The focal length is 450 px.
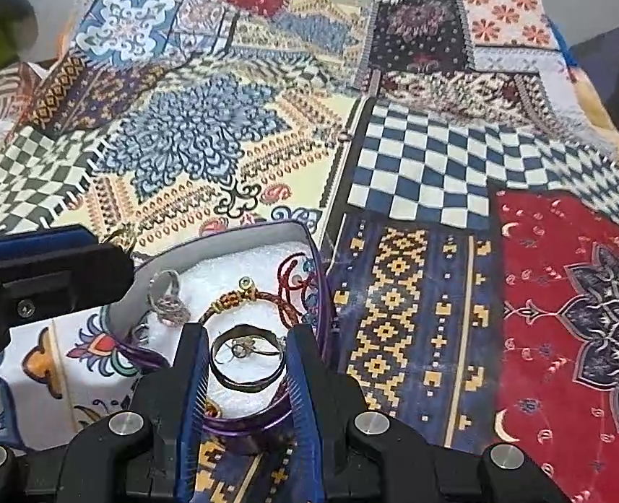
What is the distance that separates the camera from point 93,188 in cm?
27.7

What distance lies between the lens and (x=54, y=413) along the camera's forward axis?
180 millimetres

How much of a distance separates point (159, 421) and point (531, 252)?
0.199 meters

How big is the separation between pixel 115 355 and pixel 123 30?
0.477 m

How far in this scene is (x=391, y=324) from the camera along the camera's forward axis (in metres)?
0.200

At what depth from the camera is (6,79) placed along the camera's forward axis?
32.84 inches

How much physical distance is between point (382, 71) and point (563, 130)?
9.44 inches

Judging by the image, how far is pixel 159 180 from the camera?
0.883ft

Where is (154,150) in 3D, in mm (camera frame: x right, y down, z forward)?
(-103, -68, 283)

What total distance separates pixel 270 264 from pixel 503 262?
0.116 m

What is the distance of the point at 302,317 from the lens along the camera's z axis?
183 millimetres

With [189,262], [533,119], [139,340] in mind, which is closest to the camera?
[139,340]

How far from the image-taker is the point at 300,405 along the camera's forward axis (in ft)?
0.307

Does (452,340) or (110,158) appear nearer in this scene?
(452,340)

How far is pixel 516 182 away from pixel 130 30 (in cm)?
49.9

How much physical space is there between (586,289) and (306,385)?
0.170 m

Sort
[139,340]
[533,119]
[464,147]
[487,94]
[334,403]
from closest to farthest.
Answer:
1. [334,403]
2. [139,340]
3. [464,147]
4. [533,119]
5. [487,94]

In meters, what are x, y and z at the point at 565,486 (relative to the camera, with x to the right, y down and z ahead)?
(0.102, 0.089, 0.133)

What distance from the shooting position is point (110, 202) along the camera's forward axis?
0.266m

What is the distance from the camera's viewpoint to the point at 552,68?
0.479 meters

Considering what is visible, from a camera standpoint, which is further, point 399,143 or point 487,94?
point 487,94

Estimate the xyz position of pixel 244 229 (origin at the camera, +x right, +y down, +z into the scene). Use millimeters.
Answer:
(-30, -11, 209)

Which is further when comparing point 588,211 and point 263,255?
point 588,211
